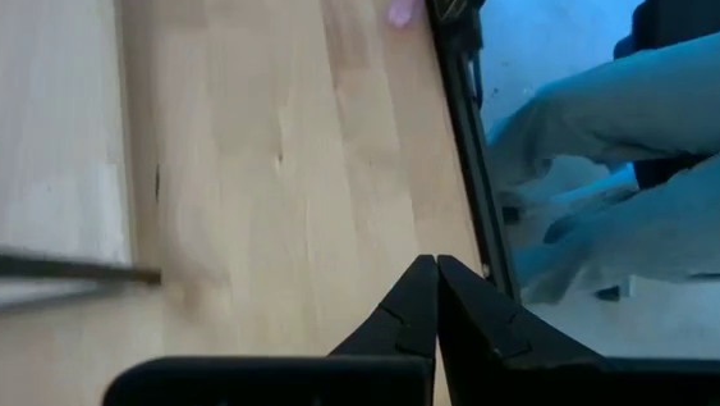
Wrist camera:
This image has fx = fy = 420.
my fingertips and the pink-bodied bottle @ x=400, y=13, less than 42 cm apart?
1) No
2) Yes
2)
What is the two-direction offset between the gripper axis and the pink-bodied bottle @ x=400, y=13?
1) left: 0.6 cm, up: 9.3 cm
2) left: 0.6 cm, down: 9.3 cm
1)
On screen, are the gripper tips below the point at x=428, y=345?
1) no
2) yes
1)
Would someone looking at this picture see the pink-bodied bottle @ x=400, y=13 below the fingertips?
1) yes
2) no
2)
